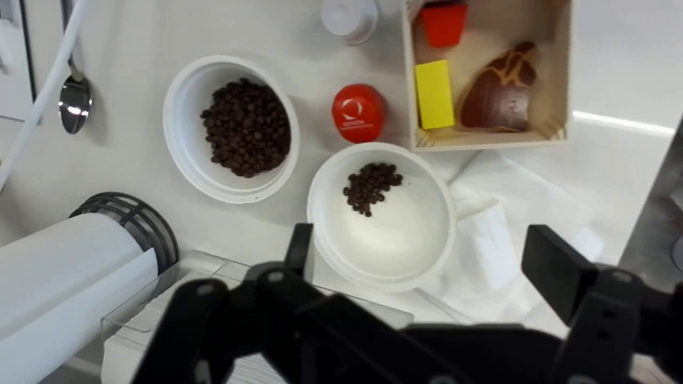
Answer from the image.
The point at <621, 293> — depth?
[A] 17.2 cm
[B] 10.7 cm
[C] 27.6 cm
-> [B]
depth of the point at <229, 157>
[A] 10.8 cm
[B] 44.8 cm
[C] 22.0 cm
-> [B]
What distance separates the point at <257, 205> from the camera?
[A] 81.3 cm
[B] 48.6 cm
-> [B]
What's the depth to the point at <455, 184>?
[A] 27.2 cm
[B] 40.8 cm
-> [B]
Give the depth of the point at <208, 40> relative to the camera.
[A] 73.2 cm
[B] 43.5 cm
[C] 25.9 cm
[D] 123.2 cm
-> [B]
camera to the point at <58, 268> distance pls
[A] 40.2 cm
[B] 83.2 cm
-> [A]
